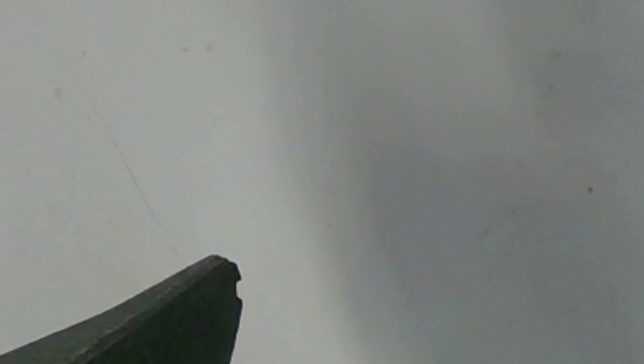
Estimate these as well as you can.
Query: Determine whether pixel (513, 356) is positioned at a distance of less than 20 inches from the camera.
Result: yes
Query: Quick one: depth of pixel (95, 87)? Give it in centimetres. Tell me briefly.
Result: The range from the camera to pixel (95, 87) is 33.0 centimetres.
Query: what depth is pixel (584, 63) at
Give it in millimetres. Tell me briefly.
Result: Pixel (584, 63) appears at a camera distance of 208 millimetres.
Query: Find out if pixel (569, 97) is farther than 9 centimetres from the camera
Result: yes
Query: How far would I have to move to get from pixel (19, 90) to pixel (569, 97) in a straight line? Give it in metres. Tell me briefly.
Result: Measured point to point, pixel (19, 90) and pixel (569, 97) are 0.259 metres apart.
